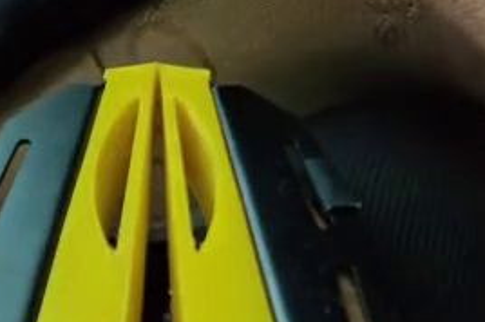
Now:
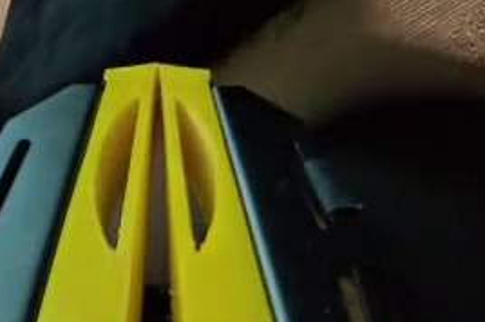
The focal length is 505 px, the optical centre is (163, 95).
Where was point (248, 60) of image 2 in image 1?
[182, 3]
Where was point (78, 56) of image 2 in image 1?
out of view
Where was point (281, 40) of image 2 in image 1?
out of view
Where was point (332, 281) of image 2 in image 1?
on the gripper
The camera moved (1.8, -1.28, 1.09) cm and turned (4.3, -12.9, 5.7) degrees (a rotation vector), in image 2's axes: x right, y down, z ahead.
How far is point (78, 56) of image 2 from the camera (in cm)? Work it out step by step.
In image 1: out of view, so can't triangulate
Depth ≈ 22.8 cm
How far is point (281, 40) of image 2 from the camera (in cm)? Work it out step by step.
In image 1: out of view, so can't triangulate
Depth ≈ 18.8 cm
